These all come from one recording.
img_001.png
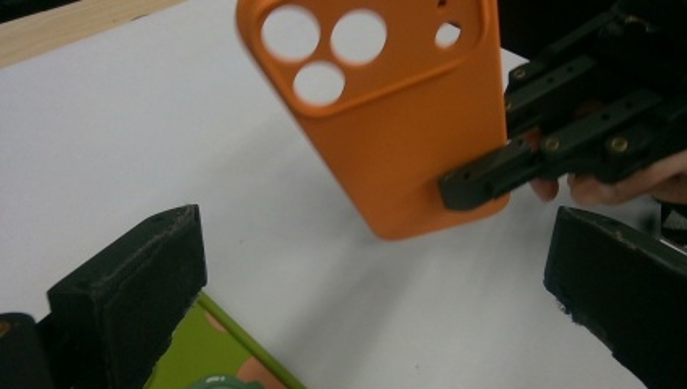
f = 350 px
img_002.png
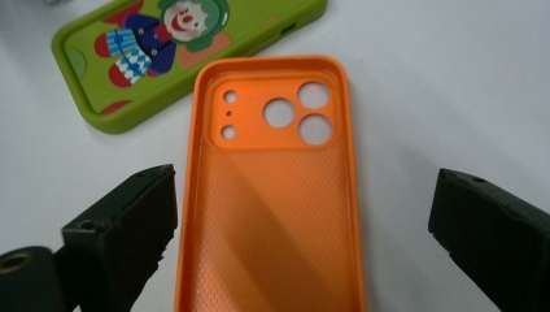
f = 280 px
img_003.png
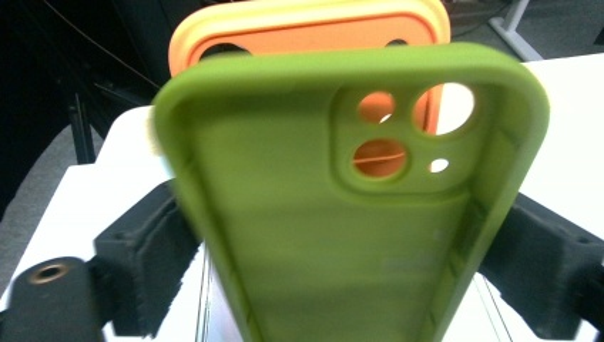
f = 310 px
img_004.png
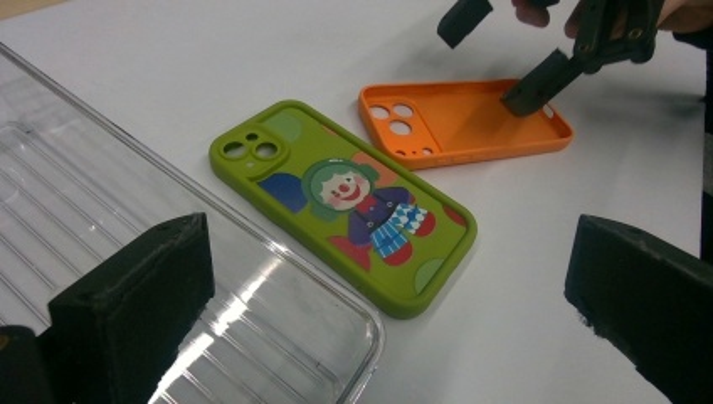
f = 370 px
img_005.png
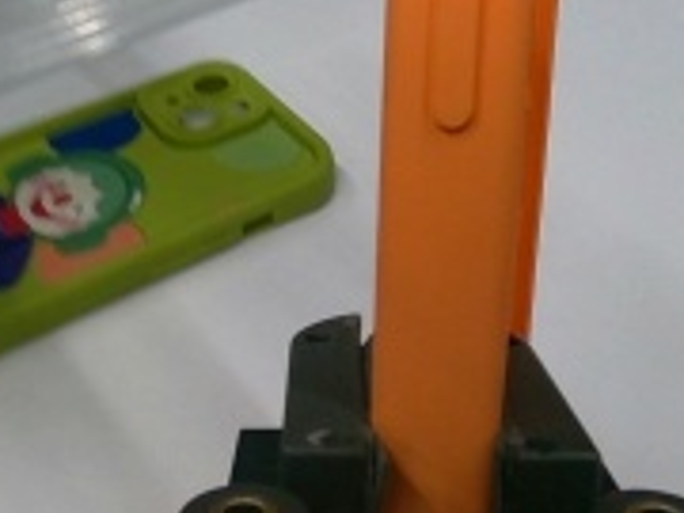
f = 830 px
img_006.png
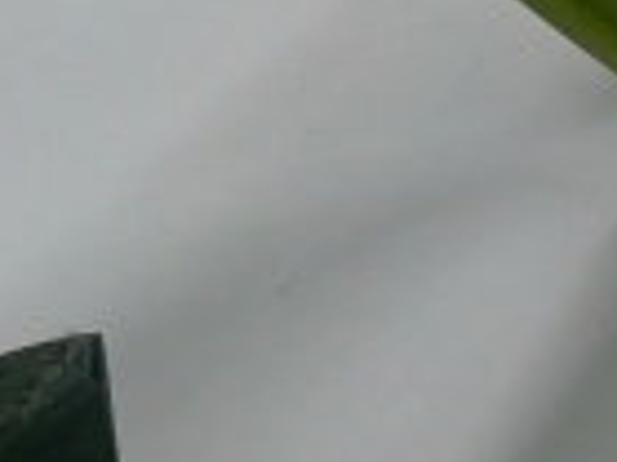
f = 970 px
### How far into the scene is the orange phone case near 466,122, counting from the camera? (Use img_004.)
27.3 cm.

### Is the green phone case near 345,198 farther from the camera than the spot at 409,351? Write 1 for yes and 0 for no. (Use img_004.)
1

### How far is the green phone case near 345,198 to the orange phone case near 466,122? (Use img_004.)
12.6 cm.

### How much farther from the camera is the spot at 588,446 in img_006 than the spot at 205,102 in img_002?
5.2 cm.

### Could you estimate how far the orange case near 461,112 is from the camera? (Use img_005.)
6.0 cm.

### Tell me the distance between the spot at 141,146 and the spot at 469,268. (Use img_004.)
20.6 cm.

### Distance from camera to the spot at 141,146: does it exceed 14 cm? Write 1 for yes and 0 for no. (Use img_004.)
1

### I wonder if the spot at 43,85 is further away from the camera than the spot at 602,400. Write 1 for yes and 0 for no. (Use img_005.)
1

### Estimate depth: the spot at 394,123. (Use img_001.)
13.0 cm.

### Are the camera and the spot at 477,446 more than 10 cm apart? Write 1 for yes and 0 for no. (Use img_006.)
1

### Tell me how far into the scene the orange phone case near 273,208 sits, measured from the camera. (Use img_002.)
13.0 cm.

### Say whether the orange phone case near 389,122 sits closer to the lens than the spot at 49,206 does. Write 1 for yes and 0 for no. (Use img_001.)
1

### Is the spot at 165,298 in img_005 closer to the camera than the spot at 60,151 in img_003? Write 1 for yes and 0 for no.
1

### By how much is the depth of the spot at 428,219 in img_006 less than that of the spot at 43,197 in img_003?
89.4 cm.

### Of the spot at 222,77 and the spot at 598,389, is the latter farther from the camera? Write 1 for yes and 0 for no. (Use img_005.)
0

